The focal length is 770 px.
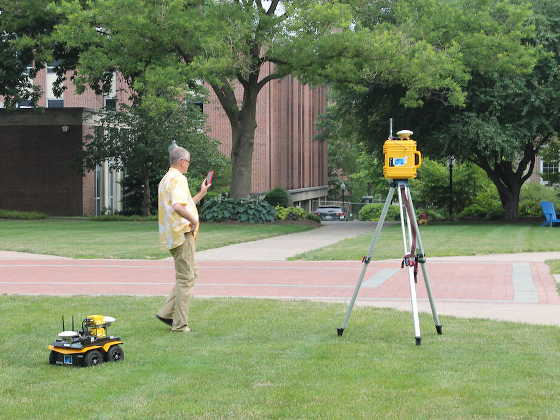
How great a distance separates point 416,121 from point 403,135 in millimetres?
25553

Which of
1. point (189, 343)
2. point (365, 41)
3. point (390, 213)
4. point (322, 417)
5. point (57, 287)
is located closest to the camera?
point (322, 417)

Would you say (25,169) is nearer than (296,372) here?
No

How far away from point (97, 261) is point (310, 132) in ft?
190

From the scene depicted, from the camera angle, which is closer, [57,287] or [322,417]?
[322,417]

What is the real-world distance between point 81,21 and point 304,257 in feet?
49.1

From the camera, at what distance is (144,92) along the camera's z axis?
2835 centimetres

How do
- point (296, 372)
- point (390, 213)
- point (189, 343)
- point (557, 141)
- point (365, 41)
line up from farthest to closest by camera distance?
point (390, 213) > point (557, 141) > point (365, 41) > point (189, 343) > point (296, 372)

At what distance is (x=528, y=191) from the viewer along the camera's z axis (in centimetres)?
3928

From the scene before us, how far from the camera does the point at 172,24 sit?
2591 centimetres

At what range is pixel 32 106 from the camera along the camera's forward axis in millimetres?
35136

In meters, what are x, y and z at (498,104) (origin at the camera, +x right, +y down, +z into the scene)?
(8.43, -4.08, 29.74)

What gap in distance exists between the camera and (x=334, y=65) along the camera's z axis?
25.4 meters

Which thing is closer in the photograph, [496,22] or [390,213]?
[496,22]

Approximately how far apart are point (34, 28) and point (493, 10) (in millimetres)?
18561

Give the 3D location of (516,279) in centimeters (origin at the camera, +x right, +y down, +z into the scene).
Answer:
(375, 110, 1223)

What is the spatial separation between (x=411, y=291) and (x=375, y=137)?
28710mm

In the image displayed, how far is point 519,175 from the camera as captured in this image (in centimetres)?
3405

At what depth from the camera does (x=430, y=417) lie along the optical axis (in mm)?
4603

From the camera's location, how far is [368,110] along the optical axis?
34657 mm

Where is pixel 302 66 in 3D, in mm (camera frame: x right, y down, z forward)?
(762, -4914, 26210)

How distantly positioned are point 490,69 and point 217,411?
25.6 meters

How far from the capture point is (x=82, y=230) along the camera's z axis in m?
25.8
